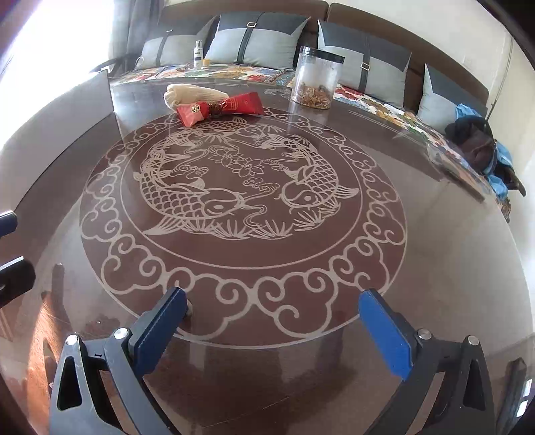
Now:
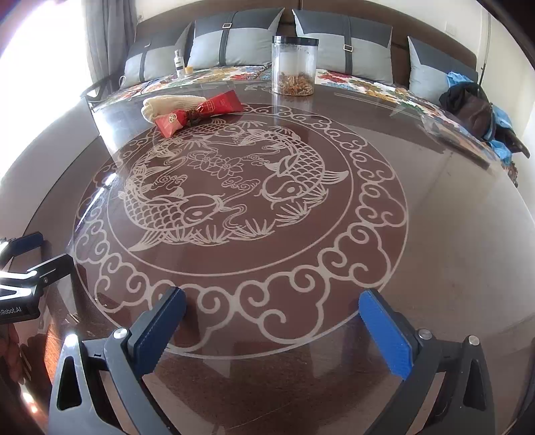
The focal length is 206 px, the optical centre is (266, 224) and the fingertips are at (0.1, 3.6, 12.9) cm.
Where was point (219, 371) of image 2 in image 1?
[231, 361]
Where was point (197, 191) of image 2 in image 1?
[219, 185]
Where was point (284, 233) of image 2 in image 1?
[300, 237]
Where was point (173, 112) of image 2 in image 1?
[197, 103]
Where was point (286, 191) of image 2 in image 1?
[303, 199]
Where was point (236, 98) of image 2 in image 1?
[259, 101]
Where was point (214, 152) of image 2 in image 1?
[236, 150]
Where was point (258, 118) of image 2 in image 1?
[278, 124]
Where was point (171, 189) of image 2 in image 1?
[191, 179]
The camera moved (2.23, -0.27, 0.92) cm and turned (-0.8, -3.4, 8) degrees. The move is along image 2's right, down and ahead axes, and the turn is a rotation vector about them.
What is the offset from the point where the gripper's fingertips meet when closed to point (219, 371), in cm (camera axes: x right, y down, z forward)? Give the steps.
Match in image 1: (231, 361)
Lens distortion: too large to triangulate
Depth by eye ~ 8.6 cm
Right of the camera ~ -2.4 cm
Down from the camera ~ 7.7 cm
From the fingertips = (right, down, depth) - fingertips = (-2.4, 7.7, 8.6) - (0.1, 3.6, 12.9) = (-2.5, 4.1, -4.3) cm
Would the fingertips close on that exact spot? no
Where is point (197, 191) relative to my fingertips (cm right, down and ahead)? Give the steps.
Match in image 1: (219, 185)
Lens distortion: small
With the camera's turn undone = (219, 185) rotated by (0.8, 3.4, -8) degrees = (226, 189)
Shift in x = 226 - 197 = 29 px
Pixels from centre = 226 - 266 = -40 px
Depth = (focal length * move right - pixels from centre * move ahead) / shift = (206 * 2.23 - (-40) * 0.92) / 29 = (459.38 - (-36.8)) / 29 = 496.18 / 29 = 17.1 cm
Right of the camera ~ -6.0 cm
Down from the camera ~ -2.9 cm
From the fingertips = (right, down, depth) - fingertips = (-6.0, -2.9, 17.1) - (0.1, 3.6, 12.9) = (-6.1, -6.5, 4.2) cm
Would the fingertips close on that exact spot? no
